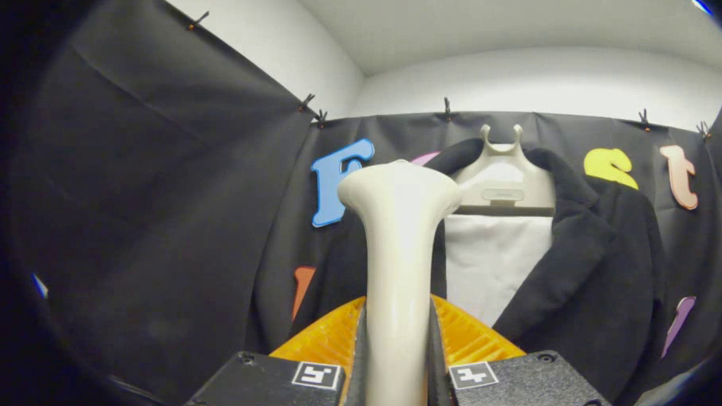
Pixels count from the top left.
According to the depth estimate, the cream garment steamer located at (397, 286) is 5 inches from the camera.
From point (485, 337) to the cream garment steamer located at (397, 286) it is 2 inches.
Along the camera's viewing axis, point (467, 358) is 3 inches out.
